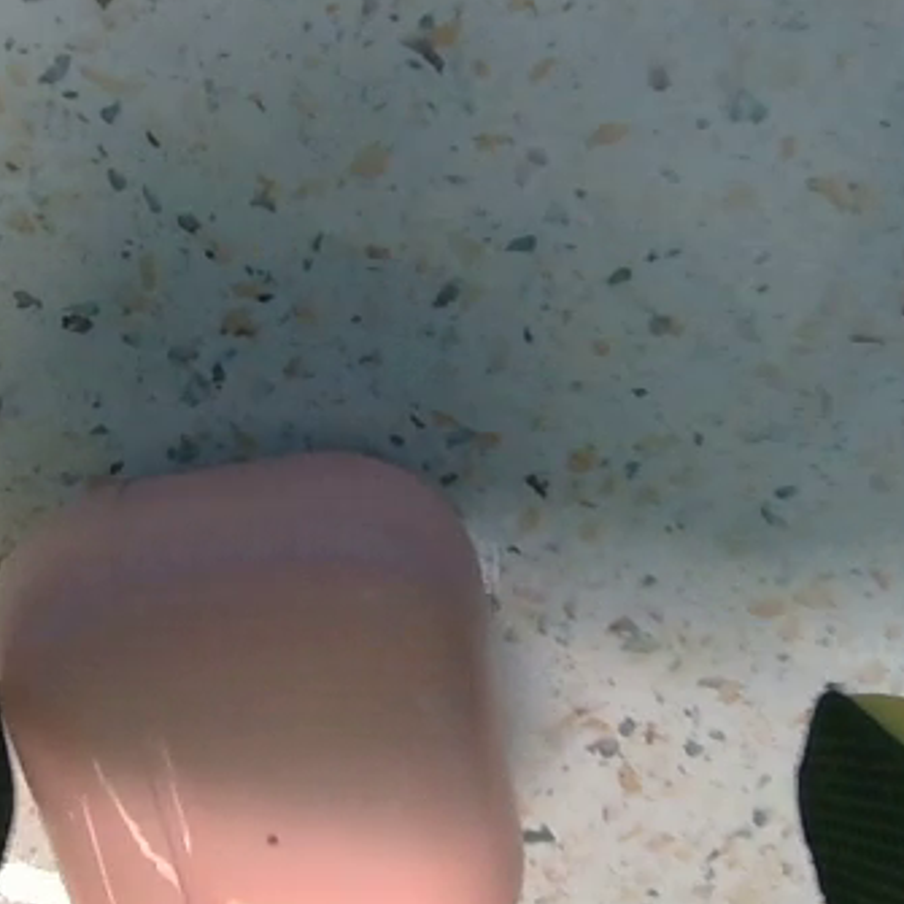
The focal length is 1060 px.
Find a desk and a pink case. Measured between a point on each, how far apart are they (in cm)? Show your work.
Desk: pixel (654, 103), depth ≈ 9.4 cm
Pink case: pixel (249, 724), depth ≈ 9.0 cm
Difference in the image plane ≈ 6.5 cm
Depth difference = 9.4 − 9.0 = 0.4 cm
Distance = √(difference in the image plane² + depth difference²) = √(6.5² + 0.4²) = 6.5 cm
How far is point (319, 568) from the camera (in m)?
0.088
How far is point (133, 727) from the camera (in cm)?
8.9
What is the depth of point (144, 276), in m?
0.096
